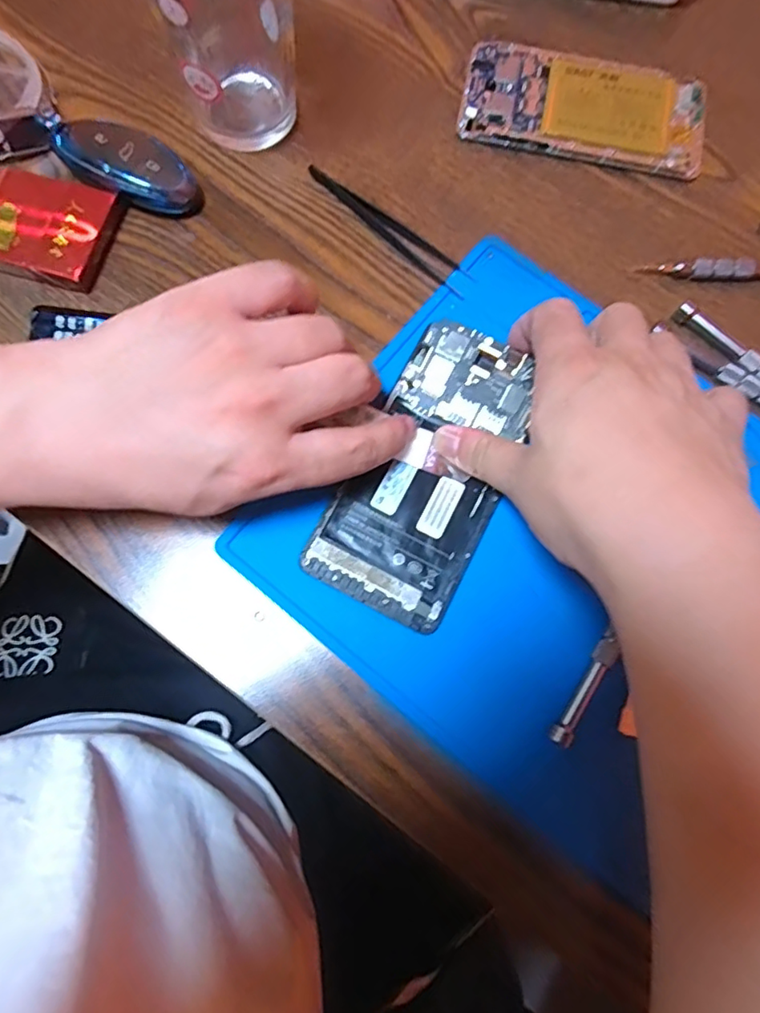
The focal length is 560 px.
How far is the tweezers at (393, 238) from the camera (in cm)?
31.2
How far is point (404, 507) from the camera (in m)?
0.272
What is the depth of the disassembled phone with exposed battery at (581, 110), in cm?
32.9
